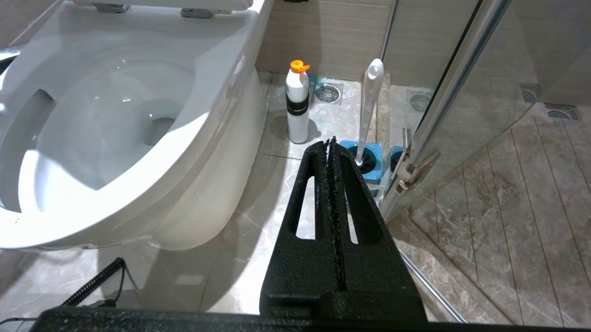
camera range to the white bottle ... 70 centimetres
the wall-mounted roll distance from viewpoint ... Not in frame
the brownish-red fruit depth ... No brownish-red fruit in this image
camera range to the point at [30, 104] ... 40 centimetres
the point at [347, 59] depth estimate ... 91 centimetres
